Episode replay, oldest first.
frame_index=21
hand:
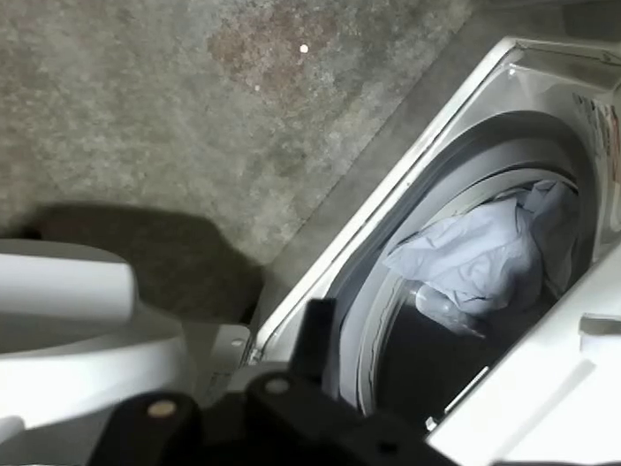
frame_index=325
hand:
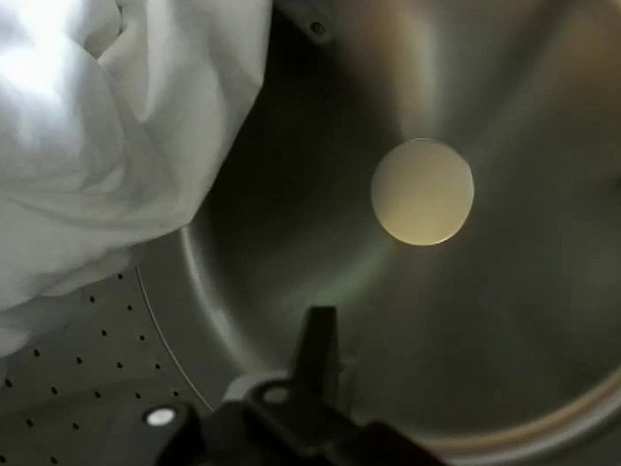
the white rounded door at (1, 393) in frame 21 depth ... 0.61 m
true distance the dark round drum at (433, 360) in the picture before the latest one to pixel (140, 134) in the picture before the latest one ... 0.71 m
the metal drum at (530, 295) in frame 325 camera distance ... 0.45 m
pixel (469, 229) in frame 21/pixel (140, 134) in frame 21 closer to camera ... Pixel (469, 229) in frame 21
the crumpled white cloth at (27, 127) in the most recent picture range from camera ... 0.25 m
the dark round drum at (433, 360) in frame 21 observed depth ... 1.04 m
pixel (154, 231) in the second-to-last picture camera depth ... 1.37 m
